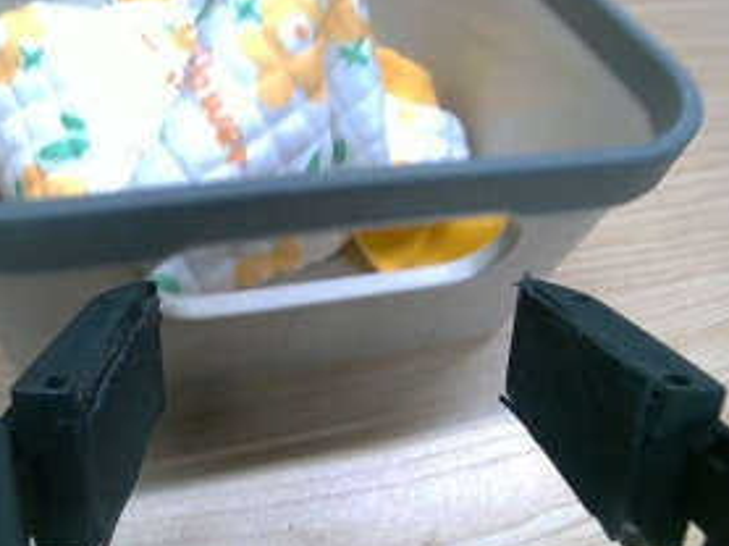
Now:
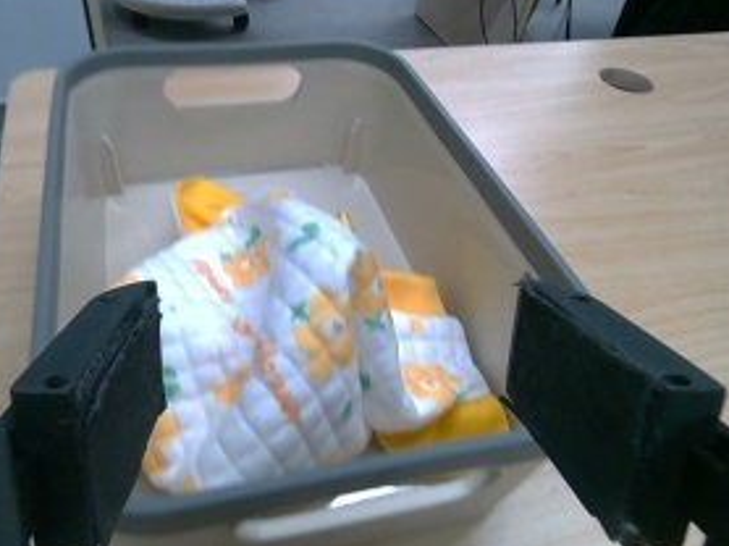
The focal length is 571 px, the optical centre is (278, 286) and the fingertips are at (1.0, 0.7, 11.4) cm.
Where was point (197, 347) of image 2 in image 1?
[119, 96]
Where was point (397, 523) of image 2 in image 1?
[377, 330]
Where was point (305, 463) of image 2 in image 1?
[260, 253]
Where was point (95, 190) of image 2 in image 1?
out of view
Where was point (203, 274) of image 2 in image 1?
[136, 35]
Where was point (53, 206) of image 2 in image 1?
out of view
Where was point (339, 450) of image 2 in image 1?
[304, 244]
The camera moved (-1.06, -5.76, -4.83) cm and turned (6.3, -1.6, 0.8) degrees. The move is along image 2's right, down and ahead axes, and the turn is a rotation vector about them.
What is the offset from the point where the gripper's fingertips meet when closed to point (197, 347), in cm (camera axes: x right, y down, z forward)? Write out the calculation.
Match in image 1: (119, 96)
Lens distortion: small
Corrected for the turn = (119, 96) rotated by (-6.3, 1.6, -0.8) degrees = (138, 167)
Shift in y = 167 - 347 = -180 px
Pixels from centre = 167 - 286 = -119 px
Depth = (focal length * move down - pixels from centre * move ahead) / shift = (571 * (-5.76) - (-119) * (-4.83)) / (-180) = (-3288.96 - 574.77) / (-180) = -3863.73 / (-180) = 21.5 cm
Right of the camera = (x - centre x) * depth / focal length = (197 - 278) * 21.5 / 571 = -3.0 cm
Down from the camera = (y - centre y) * depth / focal length = (347 - 286) * 21.5 / 571 = 2.3 cm
Offset = (right, down, depth) - fingertips = (-3.0, 2.3, 21.5) - (1.0, 0.7, 11.4) = (-4.0, 1.6, 10.1) cm
Is that point where the fingertips would close? no
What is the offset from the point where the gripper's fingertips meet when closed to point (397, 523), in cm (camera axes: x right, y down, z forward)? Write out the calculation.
Match in image 1: (377, 330)
Lens distortion: small
Corrected for the turn = (377, 330) rotated by (-6.3, 1.6, -0.8) degrees = (396, 393)
Shift in y = 393 - 523 = -130 px
Pixels from centre = 393 - 286 = 107 px
Depth = (focal length * move down - pixels from centre * move ahead) / shift = (571 * (-5.76) - 107 * (-4.83)) / (-130) = (-3288.96 - (-516.81)) / (-130) = -2772.15 / (-130) = 21.3 cm
Right of the camera = (x - centre x) * depth / focal length = (397 - 278) * 21.3 / 571 = 4.4 cm
Down from the camera = (y - centre y) * depth / focal length = (523 - 286) * 21.3 / 571 = 8.8 cm
Offset = (right, down, depth) - fingertips = (4.4, 8.8, 21.3) - (1.0, 0.7, 11.4) = (3.4, 8.1, 9.9) cm
Is that point where the fingertips would close? no
